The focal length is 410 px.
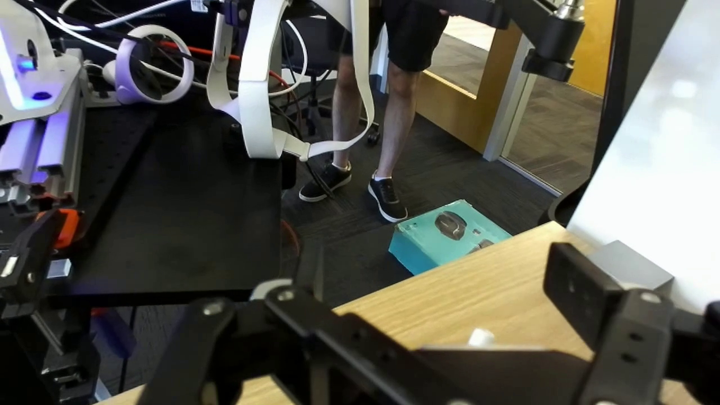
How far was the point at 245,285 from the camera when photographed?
1.076 feet

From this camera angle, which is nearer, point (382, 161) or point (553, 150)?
point (382, 161)

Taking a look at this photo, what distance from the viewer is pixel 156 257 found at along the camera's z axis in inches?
13.42

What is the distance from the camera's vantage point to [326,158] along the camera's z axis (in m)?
1.898

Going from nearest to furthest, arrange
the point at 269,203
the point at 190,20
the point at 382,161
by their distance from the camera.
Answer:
1. the point at 269,203
2. the point at 190,20
3. the point at 382,161

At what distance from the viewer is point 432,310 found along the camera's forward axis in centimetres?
33.6

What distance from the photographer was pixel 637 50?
604 mm

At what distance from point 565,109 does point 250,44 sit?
9.111 feet

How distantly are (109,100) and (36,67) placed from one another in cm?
11.5

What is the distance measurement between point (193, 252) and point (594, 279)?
0.308m

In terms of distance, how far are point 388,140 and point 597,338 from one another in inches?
57.30

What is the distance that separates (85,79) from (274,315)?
52.3 centimetres

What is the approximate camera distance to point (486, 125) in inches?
82.59

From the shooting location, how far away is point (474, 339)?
0.168 meters

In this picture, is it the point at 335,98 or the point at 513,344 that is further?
the point at 335,98

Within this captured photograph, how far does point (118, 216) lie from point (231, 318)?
328mm

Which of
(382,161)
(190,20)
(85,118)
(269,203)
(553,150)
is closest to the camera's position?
(269,203)

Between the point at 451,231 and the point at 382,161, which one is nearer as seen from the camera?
the point at 451,231

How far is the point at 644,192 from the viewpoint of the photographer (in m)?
0.389

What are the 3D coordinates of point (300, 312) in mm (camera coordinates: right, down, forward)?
(-15, 28, 107)

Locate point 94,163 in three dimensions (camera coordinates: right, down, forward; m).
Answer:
(-0.266, -0.041, 0.414)

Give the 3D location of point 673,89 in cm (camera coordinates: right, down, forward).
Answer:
(26.3, -9.7, 34.7)

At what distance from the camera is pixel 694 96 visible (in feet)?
1.101
